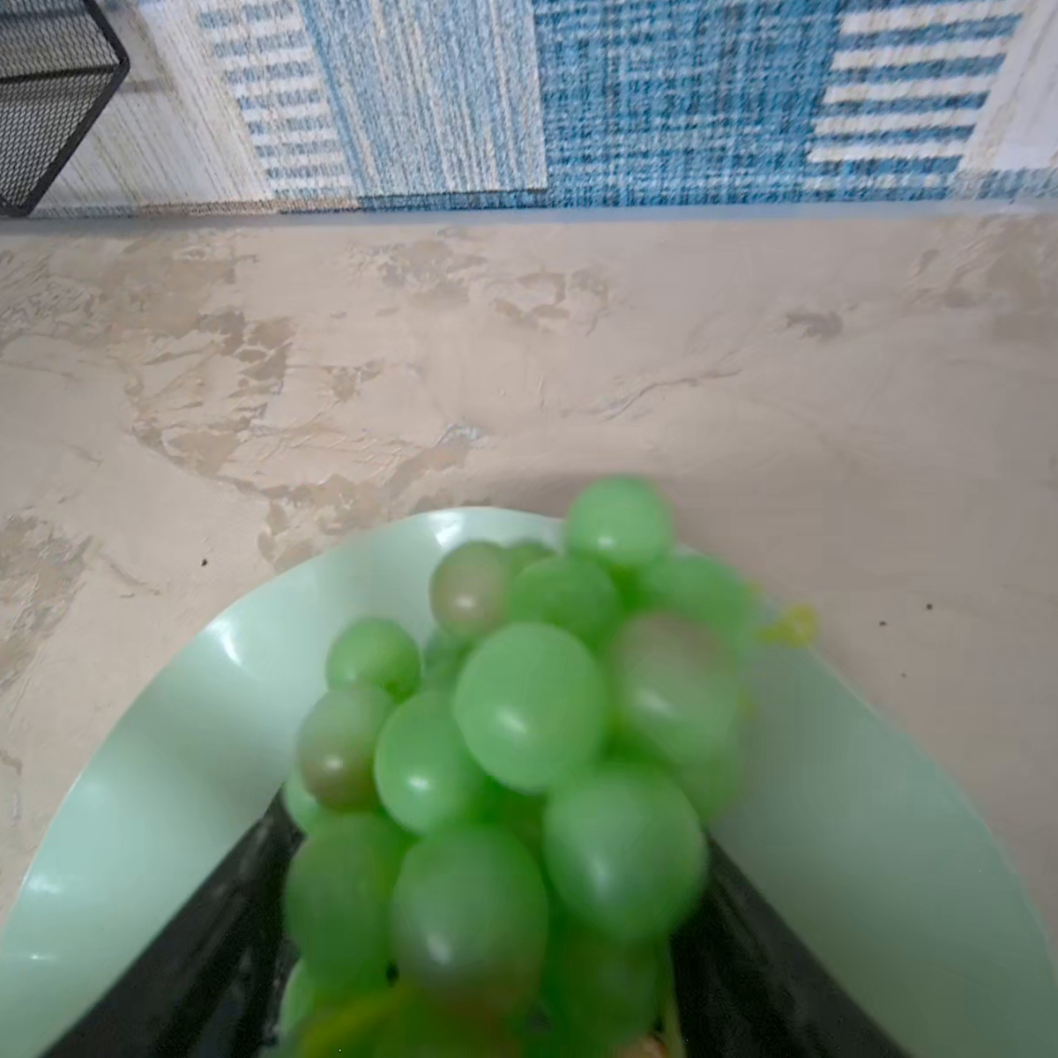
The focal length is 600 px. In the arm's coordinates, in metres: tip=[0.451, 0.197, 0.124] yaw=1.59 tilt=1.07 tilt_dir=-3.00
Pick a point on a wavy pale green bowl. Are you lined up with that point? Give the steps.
Wavy pale green bowl: at (916, 953)
Going straight down, the gripper lands at: (543, 903)
Error right in the image: about 0.078 m
Error up in the image: about -0.012 m
Image right, in the arm's axes = (cos(yaw), sin(yaw)) = (cos(1.59), sin(1.59)) = (-0.019, 1.000)
Image up, in the arm's axes = (-sin(yaw), cos(yaw)) = (-1.000, -0.019)
Move = error right * image right + error up * image up = 0.078 * (-0.019, 1.000) + (-0.012) * (-1.000, -0.019) = (0.011, 0.078) m
New position = tip + move = (0.451, 0.197) + (0.011, 0.078) = (0.462, 0.275) m
Length of the move = sqrt(0.011^2 + 0.078^2) = 0.079 m
Lined up (within 0.02 m)? 0.079 >= 0.02, so no
